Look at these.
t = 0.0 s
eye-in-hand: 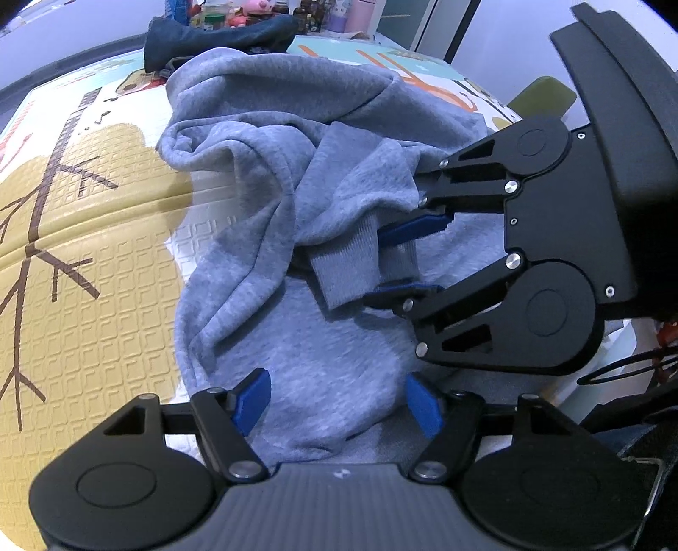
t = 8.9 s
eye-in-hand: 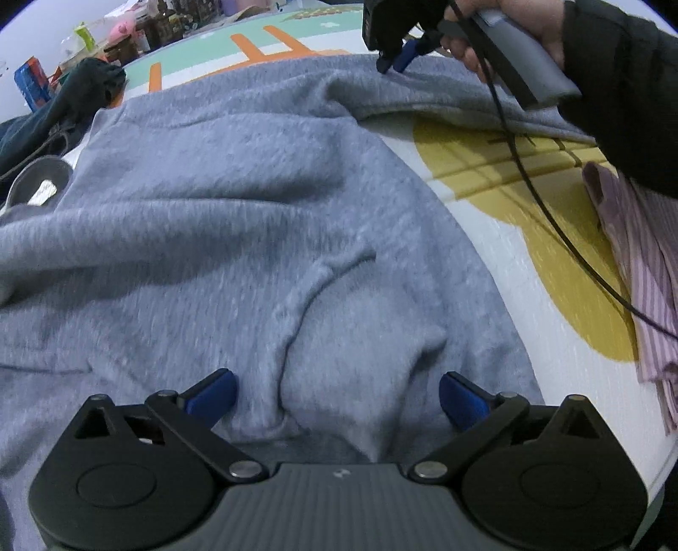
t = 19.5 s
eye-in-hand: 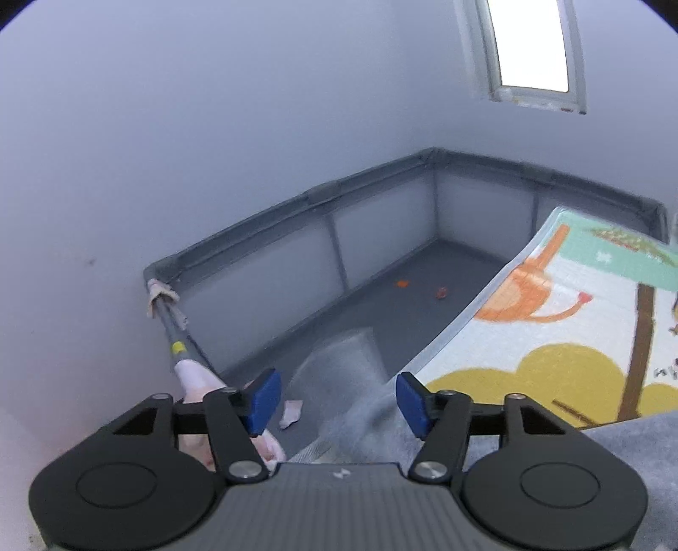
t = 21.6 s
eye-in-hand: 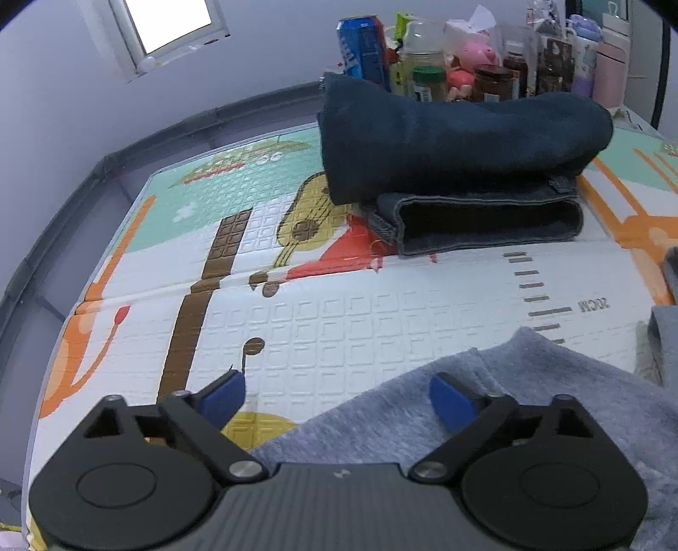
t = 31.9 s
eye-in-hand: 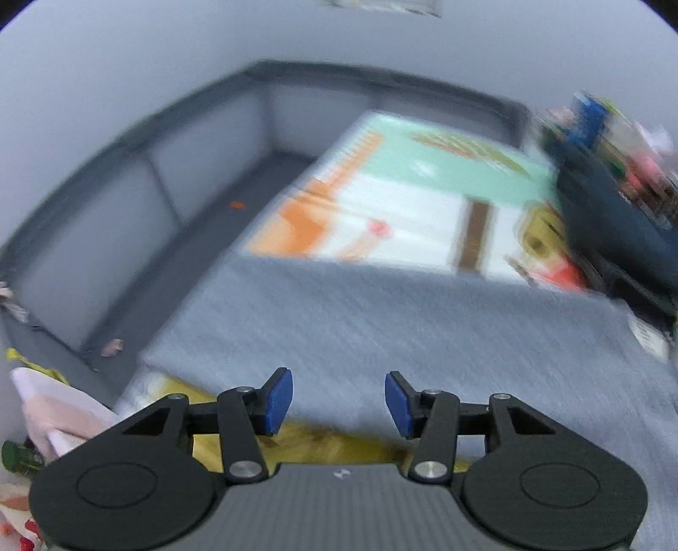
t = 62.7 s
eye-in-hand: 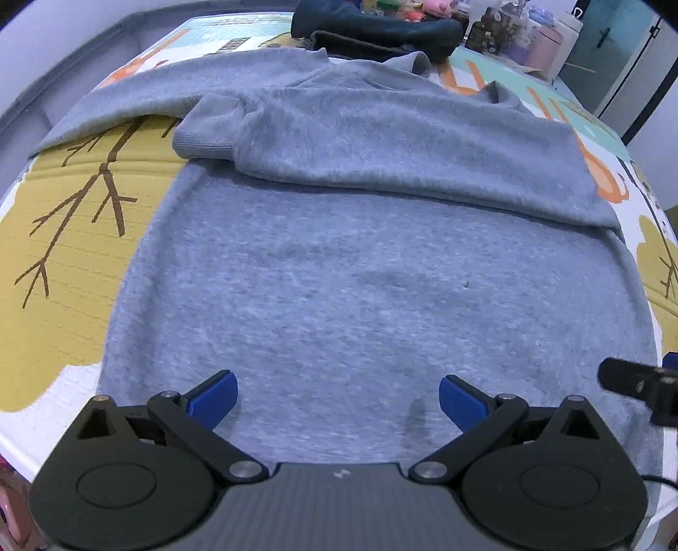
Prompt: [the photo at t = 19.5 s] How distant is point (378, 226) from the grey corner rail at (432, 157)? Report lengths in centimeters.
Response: Approximately 49.2 centimeters.

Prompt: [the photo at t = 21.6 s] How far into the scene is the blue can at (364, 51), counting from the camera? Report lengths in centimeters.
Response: Maybe 33.3 centimeters.

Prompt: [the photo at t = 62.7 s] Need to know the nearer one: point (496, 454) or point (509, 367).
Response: point (496, 454)

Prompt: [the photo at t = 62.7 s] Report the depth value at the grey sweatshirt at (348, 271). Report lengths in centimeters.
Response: Depth: 21.1 centimeters.

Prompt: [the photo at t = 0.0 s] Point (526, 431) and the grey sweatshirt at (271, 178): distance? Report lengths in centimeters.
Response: It's about 15.5 centimeters.

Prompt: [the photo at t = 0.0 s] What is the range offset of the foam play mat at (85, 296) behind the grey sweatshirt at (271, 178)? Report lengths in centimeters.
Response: The foam play mat at (85, 296) is farther by 2.6 centimeters.

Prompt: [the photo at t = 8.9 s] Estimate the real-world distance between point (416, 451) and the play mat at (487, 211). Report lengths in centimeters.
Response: Looks like 16.3 centimeters.

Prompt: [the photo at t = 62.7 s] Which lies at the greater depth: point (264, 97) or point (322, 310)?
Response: Point (264, 97) is the farther one.

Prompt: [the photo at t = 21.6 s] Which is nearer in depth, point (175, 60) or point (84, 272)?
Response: Point (175, 60), I think.

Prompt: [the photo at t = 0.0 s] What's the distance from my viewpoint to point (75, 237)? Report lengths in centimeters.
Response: Point (75, 237) sits about 19.9 centimeters away.

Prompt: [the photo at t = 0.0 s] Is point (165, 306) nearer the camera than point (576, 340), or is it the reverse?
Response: Point (576, 340) sits closer.

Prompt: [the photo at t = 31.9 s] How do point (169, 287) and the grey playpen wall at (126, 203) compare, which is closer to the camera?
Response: The grey playpen wall at (126, 203) is closer.

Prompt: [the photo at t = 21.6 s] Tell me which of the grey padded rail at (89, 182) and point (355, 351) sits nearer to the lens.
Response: Closer: point (355, 351)

